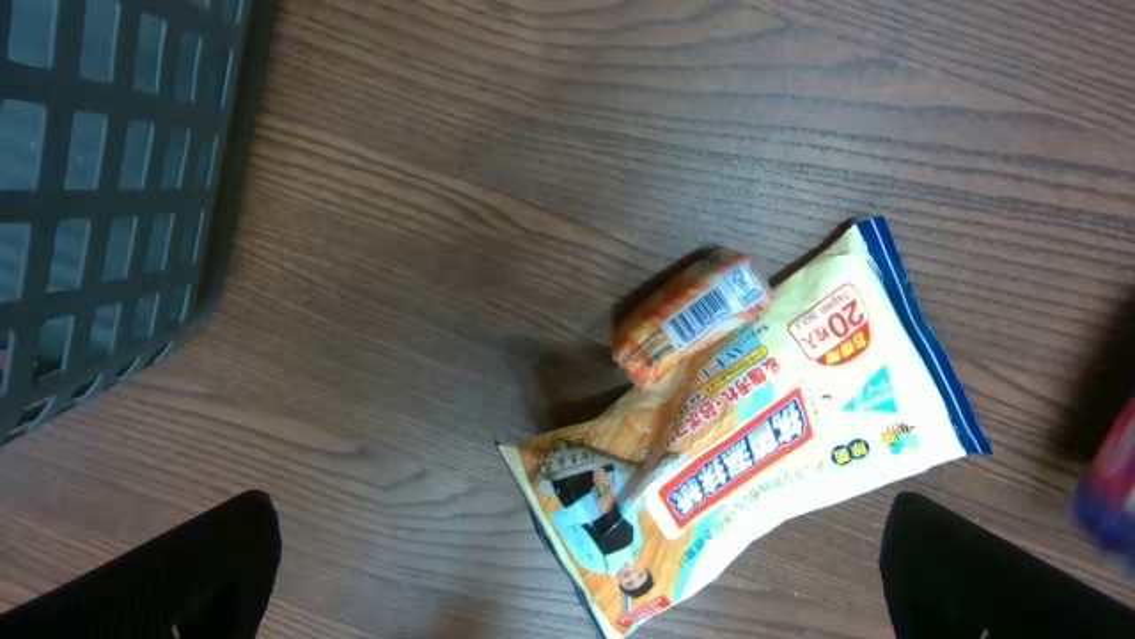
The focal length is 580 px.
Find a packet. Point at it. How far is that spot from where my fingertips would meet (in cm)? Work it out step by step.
Where the fingertips would meet: at (564, 525), depth ≈ 9.5 cm
Packet: at (806, 409), depth ≈ 28.2 cm
Ahead = object depth − fingertip depth = 28.2 − 9.5 = 18.7 cm
Right of the fingertips ≈ 11.6 cm
Down from the fingertips ≈ 0.9 cm
Straight-line distance = √(ahead² + right² + down²) = √(18.7² + 11.6² + 0.9²) = 22.0 cm
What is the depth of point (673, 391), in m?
0.28
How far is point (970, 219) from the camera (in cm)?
28.8
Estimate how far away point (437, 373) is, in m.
0.32
